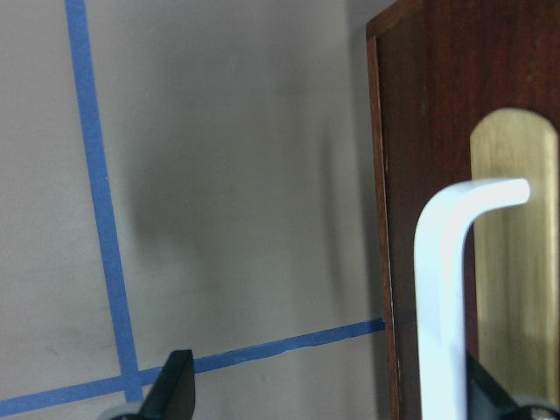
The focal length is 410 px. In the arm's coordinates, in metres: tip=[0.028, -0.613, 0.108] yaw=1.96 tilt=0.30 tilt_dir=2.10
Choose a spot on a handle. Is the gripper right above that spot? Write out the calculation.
Handle: pixel (446, 290)
Going straight down, the gripper lands at: (252, 288)
Error right in the image ≈ 0.033 m
Error up in the image ≈ 0.033 m
Image right, in the arm's axes = (cos(yaw), sin(yaw)) = (cos(1.96), sin(1.96)) = (-0.379, 0.925)
Image up, in the arm's axes = (-sin(yaw), cos(yaw)) = (-0.925, -0.379)
Move = error right · image right + error up · image up = 0.033 · (-0.379, 0.925) + 0.033 · (-0.925, -0.379) = (-0.043, 0.018) m
Target = tip + move = (0.028, -0.613) + (-0.043, 0.018) = (-0.015, -0.595) m
Distance to move = √((-0.043)² + 0.018²) = 0.047 m
Lined up (within 0.02 m)? 0.047 ≥ 0.02, so no
